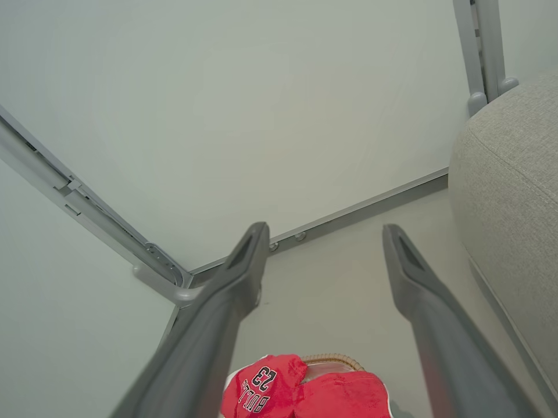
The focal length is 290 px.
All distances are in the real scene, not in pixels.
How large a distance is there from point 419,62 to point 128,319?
34.56 inches

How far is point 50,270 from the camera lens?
2.055 ft

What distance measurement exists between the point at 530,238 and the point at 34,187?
86.9cm

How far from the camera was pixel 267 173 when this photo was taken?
73.4cm

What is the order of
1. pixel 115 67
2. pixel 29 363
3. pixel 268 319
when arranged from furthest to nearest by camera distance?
pixel 268 319 > pixel 115 67 > pixel 29 363

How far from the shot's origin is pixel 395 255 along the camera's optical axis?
8.8 centimetres

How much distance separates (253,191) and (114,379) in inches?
20.49

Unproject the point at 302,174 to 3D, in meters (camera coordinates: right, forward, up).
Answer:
(0.061, 0.726, 0.088)

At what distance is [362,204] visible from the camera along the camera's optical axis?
0.760 m

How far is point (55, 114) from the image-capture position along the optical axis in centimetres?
68.4

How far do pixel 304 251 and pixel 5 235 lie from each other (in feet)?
2.174

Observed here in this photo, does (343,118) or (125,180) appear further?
(125,180)

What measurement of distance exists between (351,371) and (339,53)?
1.846 feet

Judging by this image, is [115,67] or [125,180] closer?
[115,67]

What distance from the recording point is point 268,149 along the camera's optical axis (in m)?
0.695

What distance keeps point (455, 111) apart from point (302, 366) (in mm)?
605

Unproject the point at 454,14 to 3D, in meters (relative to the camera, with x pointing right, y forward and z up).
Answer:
(0.332, 0.492, 0.372)

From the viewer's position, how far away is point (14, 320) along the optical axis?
544 mm

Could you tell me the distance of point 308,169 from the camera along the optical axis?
0.714 m

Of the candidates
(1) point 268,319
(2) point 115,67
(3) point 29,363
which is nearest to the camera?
(3) point 29,363

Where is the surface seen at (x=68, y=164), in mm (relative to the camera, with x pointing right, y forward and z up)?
(-522, 764, 113)

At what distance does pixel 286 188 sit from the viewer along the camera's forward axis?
0.754 meters

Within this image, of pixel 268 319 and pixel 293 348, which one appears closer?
pixel 293 348
